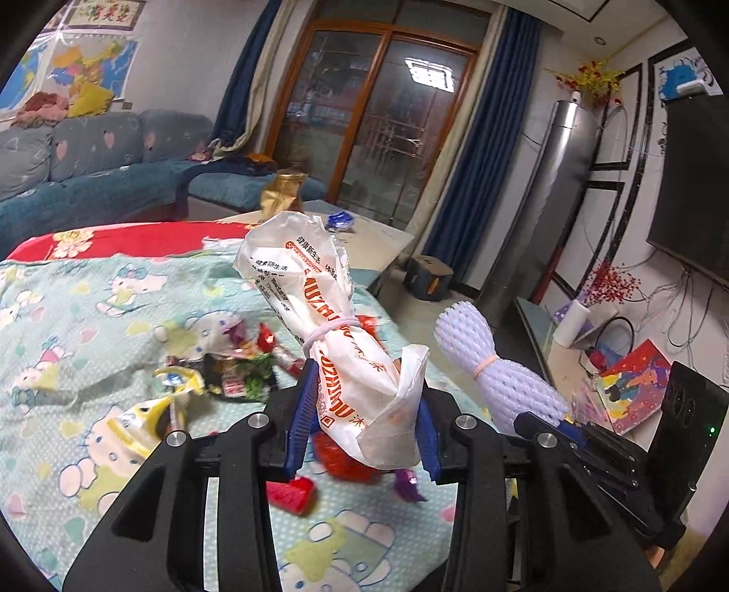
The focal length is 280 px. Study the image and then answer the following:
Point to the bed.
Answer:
[91, 319]

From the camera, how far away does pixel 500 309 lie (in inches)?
71.21

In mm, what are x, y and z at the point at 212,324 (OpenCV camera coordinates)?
(-174, 30, 291)

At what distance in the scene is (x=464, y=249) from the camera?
206.4cm

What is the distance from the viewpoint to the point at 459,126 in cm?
168.4

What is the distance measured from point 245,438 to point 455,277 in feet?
7.43

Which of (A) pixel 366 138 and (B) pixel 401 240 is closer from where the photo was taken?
(B) pixel 401 240

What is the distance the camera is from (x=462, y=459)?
0.07 metres

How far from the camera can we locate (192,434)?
0.20 m

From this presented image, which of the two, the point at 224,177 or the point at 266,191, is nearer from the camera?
the point at 266,191

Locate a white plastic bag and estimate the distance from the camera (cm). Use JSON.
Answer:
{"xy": [337, 346], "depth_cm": 12.6}

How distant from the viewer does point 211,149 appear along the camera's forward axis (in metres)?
2.06

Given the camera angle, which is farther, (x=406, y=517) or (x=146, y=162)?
(x=146, y=162)

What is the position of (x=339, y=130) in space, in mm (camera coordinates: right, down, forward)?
(-219, -1565, 2265)

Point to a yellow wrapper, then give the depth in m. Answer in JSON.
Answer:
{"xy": [141, 419], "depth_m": 0.150}

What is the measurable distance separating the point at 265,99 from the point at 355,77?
890mm

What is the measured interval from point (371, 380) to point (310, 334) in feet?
0.13

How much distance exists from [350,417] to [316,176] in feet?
8.99

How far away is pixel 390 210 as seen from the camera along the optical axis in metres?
2.46

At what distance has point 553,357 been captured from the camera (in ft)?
2.78
